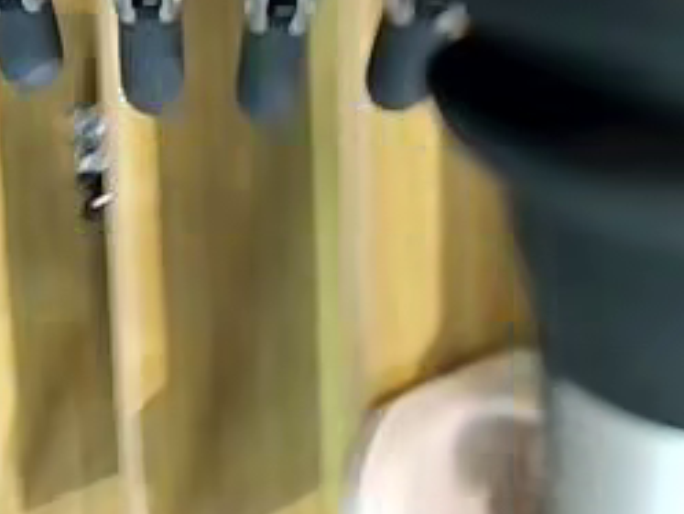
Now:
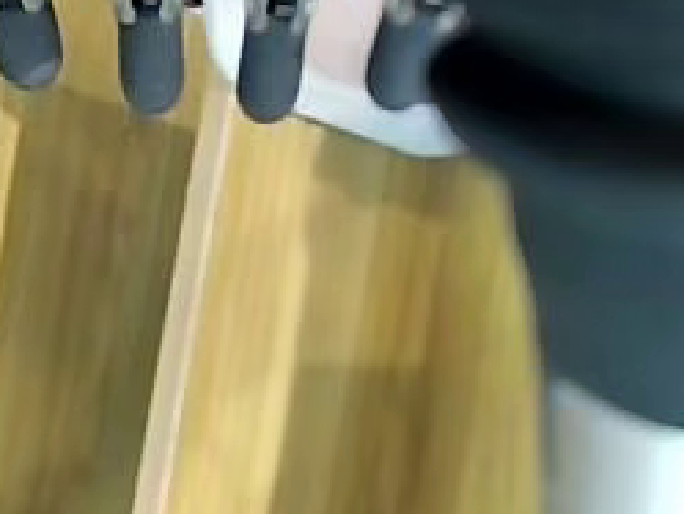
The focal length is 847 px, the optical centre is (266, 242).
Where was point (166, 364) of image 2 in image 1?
[339, 162]
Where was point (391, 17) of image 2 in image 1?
on the gripper
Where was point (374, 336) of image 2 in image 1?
hidden
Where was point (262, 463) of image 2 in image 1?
[418, 235]
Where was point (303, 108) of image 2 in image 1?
out of view
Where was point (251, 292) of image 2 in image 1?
hidden
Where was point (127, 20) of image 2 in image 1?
on the gripper
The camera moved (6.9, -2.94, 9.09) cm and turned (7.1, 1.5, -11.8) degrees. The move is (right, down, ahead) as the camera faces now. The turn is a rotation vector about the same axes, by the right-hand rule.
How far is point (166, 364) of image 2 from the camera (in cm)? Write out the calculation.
Match in image 1: (339, 162)
Lens distortion: small
Without the rotation = (339, 162) rotated by (-7.1, -1.5, 11.8) degrees = (321, 281)
Disparity in x = 321 − 166 = 155 px
Pixels from centre = 321 − 266 = 55 px
Depth = (focal length × move right − pixels from centre × move ahead) / disparity = (847 × 6.9 − 55 × 9.09) / 155 = (5844.3 − 499.95) / 155 = 5344.35 / 155 = 34.5 cm
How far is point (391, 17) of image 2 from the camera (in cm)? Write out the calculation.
Match in image 1: it moves with the camera, so can't triangulate
Depth ≈ 13.7 cm
